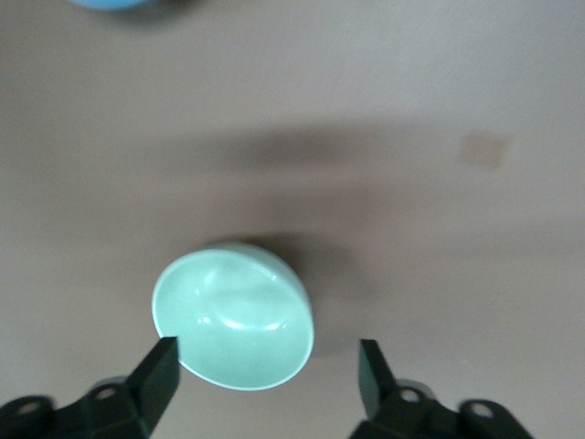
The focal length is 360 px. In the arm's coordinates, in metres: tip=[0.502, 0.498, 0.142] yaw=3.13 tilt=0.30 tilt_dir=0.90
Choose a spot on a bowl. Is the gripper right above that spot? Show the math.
Bowl: pixel (234, 304)
Going straight down, the gripper lands at: (311, 233)
Gap right in the image ≈ -0.066 m
Gap up in the image ≈ -0.063 m
Image right, in the arm's axes = (cos(yaw), sin(yaw)) = (cos(3.13), sin(3.13)) = (-1.000, 0.012)
Image up, in the arm's axes = (-sin(yaw), cos(yaw)) = (-0.012, -1.000)
Move = gap right × image right + gap up × image up = -0.066 × (-1.000, 0.012) + (-0.063) × (-0.012, -1.000) = (0.067, 0.062) m
Goal = tip + move = (0.502, 0.498) + (0.067, 0.062) = (0.569, 0.560) m
Length of the move = √(0.067² + 0.062²) = 0.091 m
Lined up (within 0.02 m)? 0.091 ≥ 0.02, so no
